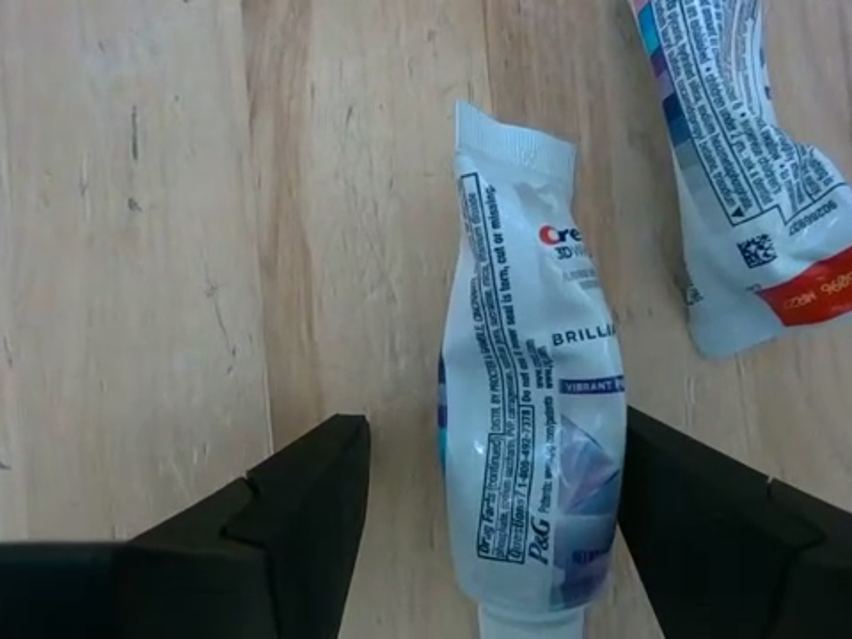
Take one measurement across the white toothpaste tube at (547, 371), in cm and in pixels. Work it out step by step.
Actual size ≈ 2.9 cm
Edge pixels: (439, 367), (623, 374)
Apparent size = √((623 − 439)² + (374 − 367)²) = 184 px
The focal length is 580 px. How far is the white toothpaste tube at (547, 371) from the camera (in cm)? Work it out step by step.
Depth = focal length × actual size ÷ apparent size = 580 × 2.9 ÷ 184 = 9.1 cm
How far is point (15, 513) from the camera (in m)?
0.108
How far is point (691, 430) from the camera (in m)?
0.114
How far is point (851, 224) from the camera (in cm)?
8.9
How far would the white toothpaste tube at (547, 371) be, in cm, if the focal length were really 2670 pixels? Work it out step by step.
Depth = focal length × actual size ÷ apparent size = 2670 × 2.9 ÷ 184 = 42.1 cm
